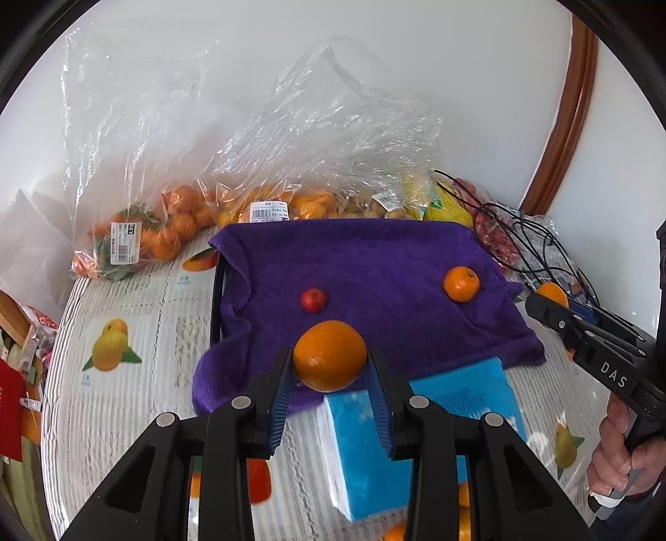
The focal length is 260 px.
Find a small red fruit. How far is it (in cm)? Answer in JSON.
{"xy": [313, 301], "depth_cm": 24.1}
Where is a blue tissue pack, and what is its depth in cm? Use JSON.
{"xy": [378, 478], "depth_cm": 11.5}
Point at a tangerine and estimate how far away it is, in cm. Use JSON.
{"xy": [461, 284], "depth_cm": 26.3}
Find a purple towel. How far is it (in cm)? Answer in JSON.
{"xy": [375, 266], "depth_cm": 30.2}
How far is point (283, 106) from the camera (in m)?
0.219
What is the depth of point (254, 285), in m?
0.262
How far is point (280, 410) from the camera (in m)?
0.077
